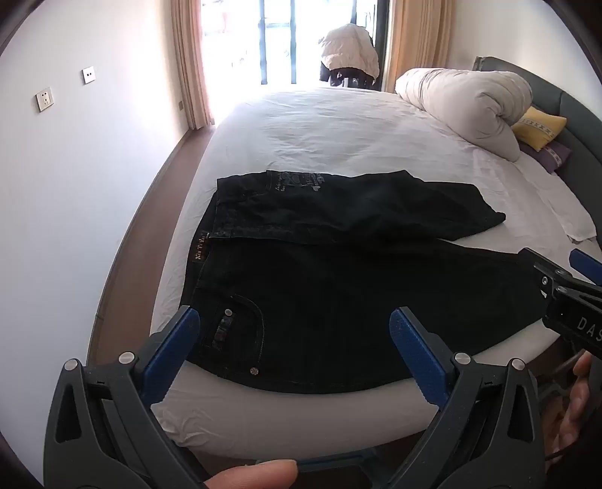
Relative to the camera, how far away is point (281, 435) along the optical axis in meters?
0.200

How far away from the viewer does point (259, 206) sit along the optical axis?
43.7cm

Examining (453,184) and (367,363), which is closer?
(367,363)

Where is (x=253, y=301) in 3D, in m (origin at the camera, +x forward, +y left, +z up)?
(0.309, 0.061, -0.078)

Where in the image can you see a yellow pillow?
[540,126]

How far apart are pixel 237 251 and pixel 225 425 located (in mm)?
262

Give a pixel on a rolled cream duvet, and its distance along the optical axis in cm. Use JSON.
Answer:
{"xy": [467, 105], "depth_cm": 72.1}

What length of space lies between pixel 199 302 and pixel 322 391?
8.06 inches

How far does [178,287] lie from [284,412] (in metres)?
0.246

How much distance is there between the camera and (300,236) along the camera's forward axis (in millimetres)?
384

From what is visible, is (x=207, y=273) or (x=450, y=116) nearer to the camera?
(x=207, y=273)

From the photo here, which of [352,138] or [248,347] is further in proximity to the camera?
[352,138]

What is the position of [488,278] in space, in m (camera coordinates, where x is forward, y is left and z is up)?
(0.346, -0.385, -0.068)

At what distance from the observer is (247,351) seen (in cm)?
26.2

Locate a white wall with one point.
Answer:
[75,169]

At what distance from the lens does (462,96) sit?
2.416 ft

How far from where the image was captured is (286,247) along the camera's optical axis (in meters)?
0.370

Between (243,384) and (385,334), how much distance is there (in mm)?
197

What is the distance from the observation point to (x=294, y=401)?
22.8 cm

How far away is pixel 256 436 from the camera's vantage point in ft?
0.645

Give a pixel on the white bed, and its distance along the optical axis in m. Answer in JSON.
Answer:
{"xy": [339, 128], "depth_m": 0.732}
